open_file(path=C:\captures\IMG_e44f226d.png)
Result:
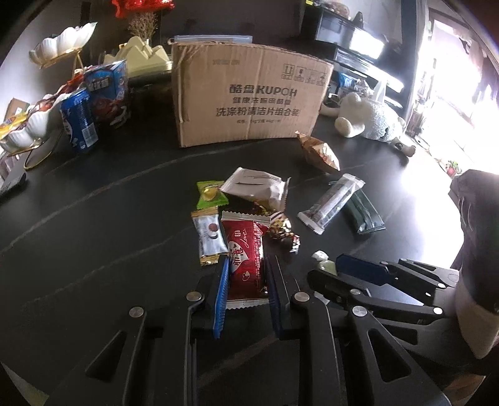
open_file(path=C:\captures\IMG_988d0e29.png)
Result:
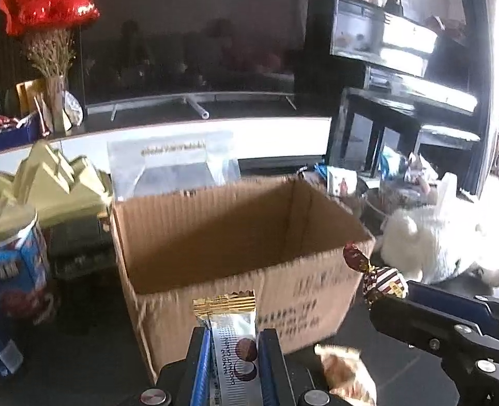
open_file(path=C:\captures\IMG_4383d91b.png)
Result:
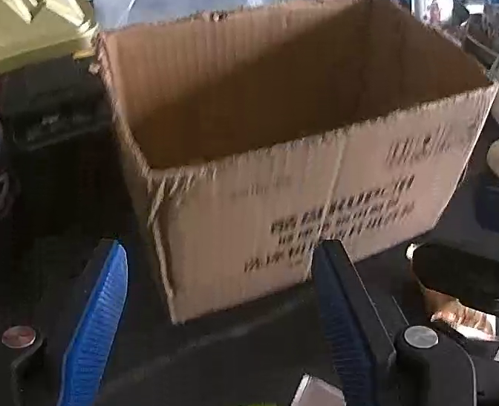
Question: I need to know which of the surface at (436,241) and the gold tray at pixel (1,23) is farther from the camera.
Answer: the gold tray at pixel (1,23)

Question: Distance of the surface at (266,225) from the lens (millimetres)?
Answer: 255 mm

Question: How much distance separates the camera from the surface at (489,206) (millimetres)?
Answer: 172 mm

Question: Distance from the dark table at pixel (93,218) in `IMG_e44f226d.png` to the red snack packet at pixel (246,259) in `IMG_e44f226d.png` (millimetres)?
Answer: 182 mm

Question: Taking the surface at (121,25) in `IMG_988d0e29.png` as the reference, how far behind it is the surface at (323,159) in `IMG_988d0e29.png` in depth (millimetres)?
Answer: 435 mm

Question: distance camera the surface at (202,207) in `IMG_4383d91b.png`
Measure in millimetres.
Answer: 221 mm

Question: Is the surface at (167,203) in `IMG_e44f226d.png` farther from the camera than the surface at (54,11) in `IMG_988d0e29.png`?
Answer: nope

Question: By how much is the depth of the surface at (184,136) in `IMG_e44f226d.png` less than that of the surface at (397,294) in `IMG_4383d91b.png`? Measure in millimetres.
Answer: 91 mm

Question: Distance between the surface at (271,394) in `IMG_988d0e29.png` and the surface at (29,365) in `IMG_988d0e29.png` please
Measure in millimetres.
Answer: 356 mm

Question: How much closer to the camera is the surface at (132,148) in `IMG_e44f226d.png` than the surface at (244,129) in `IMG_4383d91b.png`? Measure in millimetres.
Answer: 144 mm

